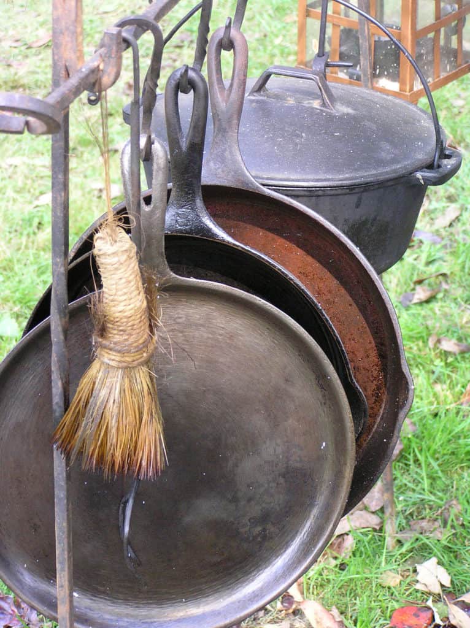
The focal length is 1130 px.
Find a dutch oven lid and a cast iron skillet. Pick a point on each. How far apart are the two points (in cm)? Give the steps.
Dutch oven lid: pixel (323, 132), depth ~ 109.7 cm
Cast iron skillet: pixel (310, 265), depth ~ 103.9 cm
Offset across the image ~ 13.4 cm
Depth offset = 109.7 - 103.9 = 5.8 cm
Total distance = sqrt(offset across the image**2 + depth offset**2) = sqrt(13.4**2 + 5.8**2) = 14.6 cm
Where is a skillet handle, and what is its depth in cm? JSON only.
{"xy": [187, 157], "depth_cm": 88.2}
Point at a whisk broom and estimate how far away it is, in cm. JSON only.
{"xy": [118, 365], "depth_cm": 76.3}
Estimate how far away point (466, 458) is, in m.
1.417
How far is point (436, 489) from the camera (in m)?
1.393
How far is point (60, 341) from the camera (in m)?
0.772
